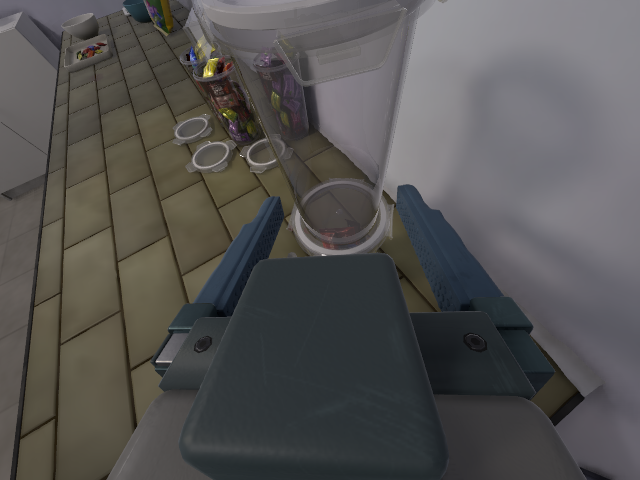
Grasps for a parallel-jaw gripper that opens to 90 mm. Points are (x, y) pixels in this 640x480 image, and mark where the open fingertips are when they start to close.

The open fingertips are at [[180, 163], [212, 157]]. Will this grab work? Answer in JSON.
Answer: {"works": true}

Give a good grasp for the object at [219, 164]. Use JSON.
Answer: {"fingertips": [[187, 157], [211, 159]]}

